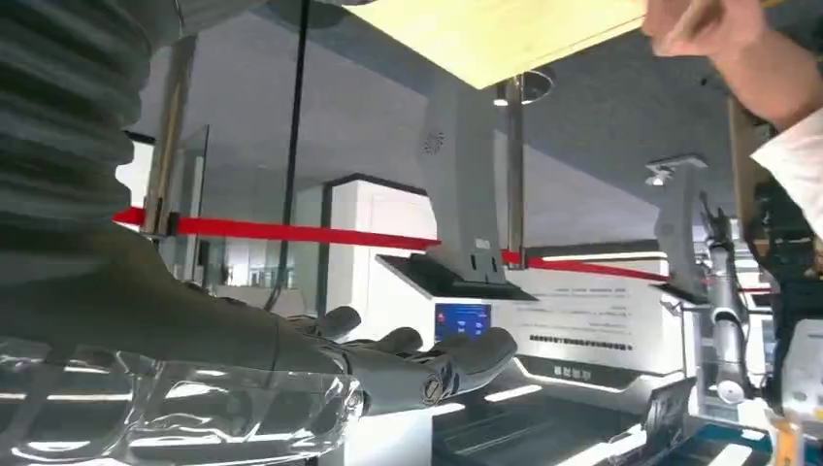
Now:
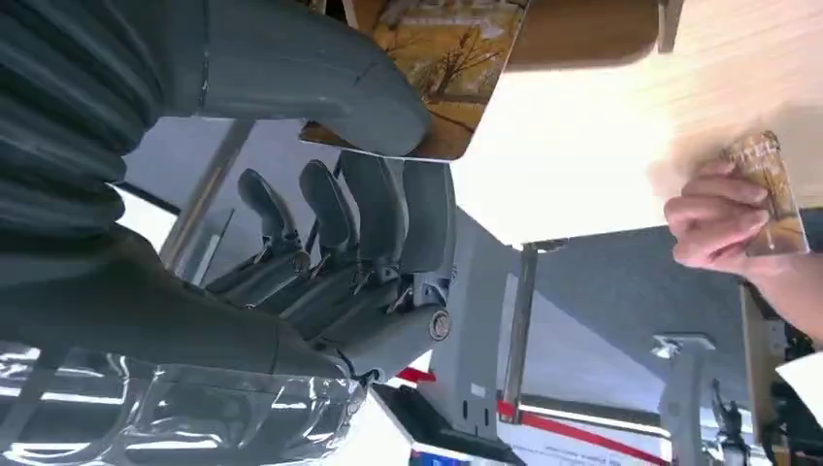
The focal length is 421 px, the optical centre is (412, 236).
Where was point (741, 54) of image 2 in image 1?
out of view
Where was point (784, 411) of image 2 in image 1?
[766, 207]
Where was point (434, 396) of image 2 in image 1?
[442, 256]
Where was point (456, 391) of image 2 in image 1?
[462, 249]
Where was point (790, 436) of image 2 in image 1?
[770, 227]
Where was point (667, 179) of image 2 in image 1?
out of view
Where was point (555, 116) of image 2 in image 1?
out of view
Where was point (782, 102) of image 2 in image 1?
out of view
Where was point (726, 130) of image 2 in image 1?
out of view
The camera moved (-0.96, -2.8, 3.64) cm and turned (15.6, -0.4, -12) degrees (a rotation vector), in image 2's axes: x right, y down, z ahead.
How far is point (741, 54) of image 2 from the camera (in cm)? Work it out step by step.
Same point in image 1: out of view, so can't triangulate
Depth ≈ 25.1 cm
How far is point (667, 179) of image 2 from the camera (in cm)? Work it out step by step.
Same point in image 1: out of view, so can't triangulate
Depth ≈ 37.4 cm
